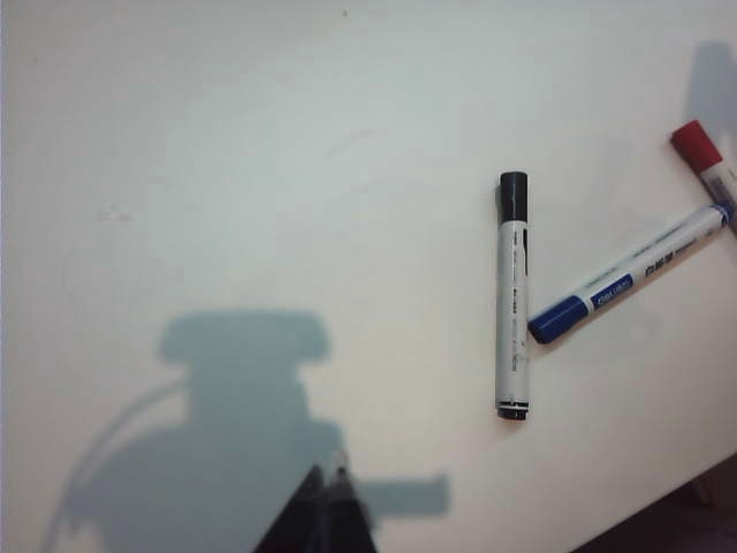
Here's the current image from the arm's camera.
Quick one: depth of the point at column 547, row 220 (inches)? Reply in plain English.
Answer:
The point at column 547, row 220 sits 12.6 in from the camera.
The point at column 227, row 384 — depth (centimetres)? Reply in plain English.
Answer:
The distance from the camera to the point at column 227, row 384 is 28.8 cm.
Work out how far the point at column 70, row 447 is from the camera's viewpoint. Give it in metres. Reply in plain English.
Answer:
The point at column 70, row 447 appears at a camera distance of 0.276 m.
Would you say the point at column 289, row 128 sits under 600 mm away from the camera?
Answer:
yes
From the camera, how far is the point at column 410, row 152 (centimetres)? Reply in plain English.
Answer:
Along the camera's viewing axis, the point at column 410, row 152 is 32.5 cm out.
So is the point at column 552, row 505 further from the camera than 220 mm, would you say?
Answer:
yes
